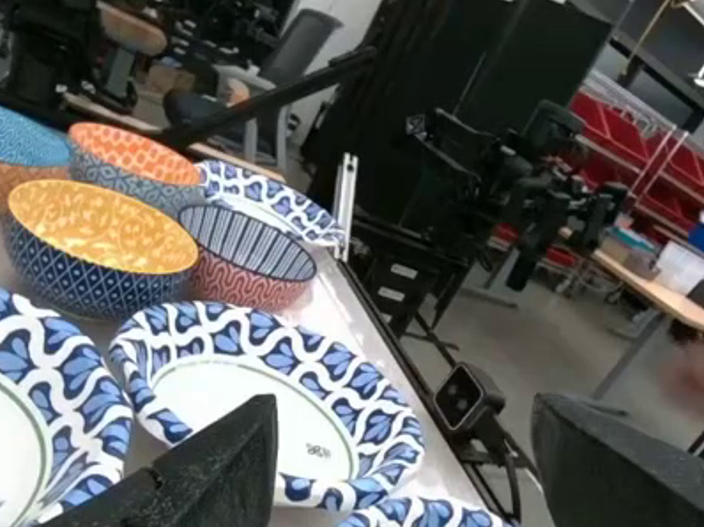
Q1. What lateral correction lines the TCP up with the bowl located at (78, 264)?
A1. Left: 17.0 cm

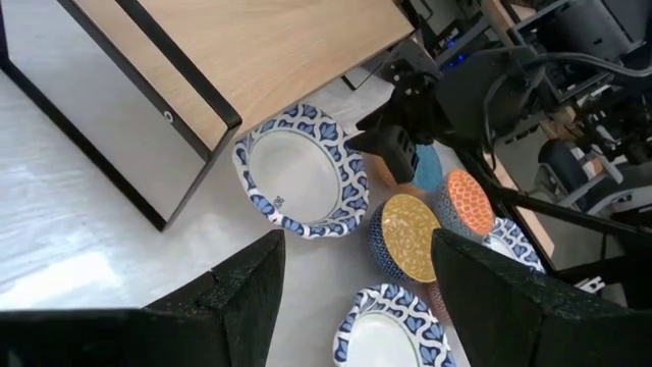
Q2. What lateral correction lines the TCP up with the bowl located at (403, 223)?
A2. Right: 8.8 cm

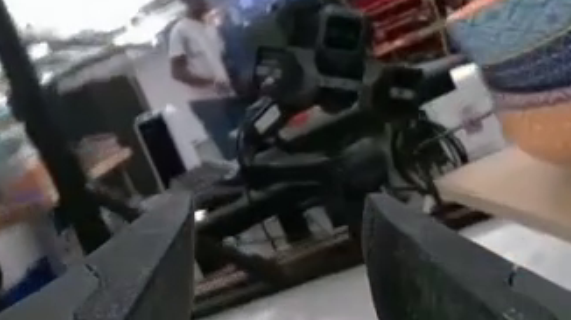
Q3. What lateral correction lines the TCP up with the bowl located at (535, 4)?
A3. Right: 16.8 cm

